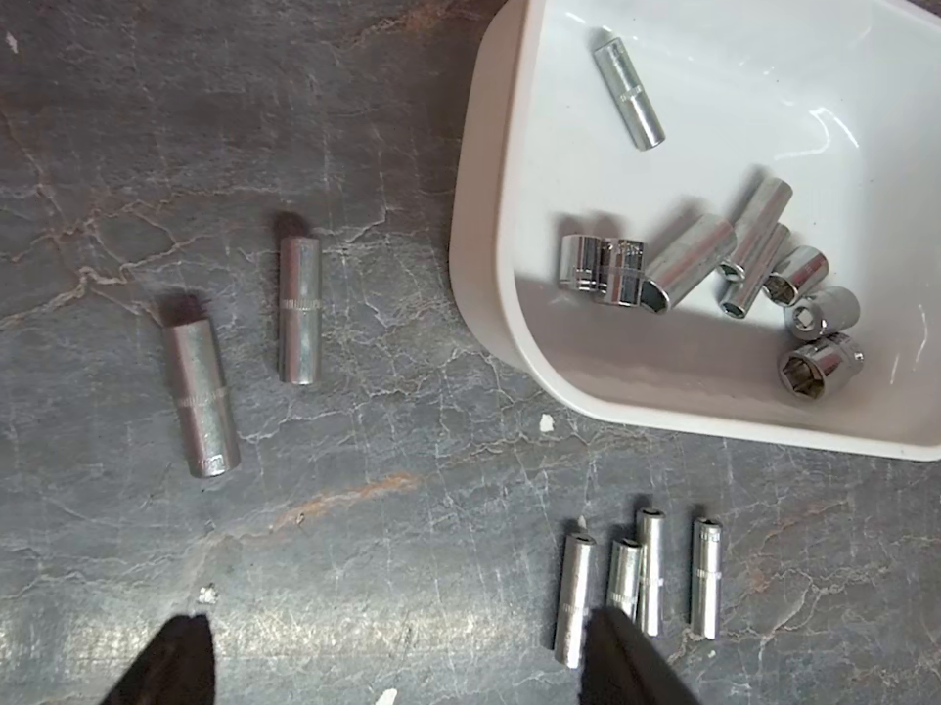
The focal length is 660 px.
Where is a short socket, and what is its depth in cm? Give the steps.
Location: (816, 370)
Opposite edges: (785, 385), (859, 350)
Size in pixels = sqrt((859 - 785)^2 + (385 - 350)^2) = 82 px
True size: about 3.8 cm
Depth = focal length * true size / size in pixels = 660 * 3.8 / 82 = 30.6 cm
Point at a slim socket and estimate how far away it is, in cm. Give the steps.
Location: (613, 61)
Opposite edges: (604, 43), (653, 147)
Size in pixels = sqrt((653 - 604)^2 + (147 - 43)^2) = 115 px
True size: about 4.7 cm
Depth = focal length * true size / size in pixels = 660 * 4.7 / 115 = 27.0 cm
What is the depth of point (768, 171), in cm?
31.7
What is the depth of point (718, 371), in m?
0.303
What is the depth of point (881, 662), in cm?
34.3
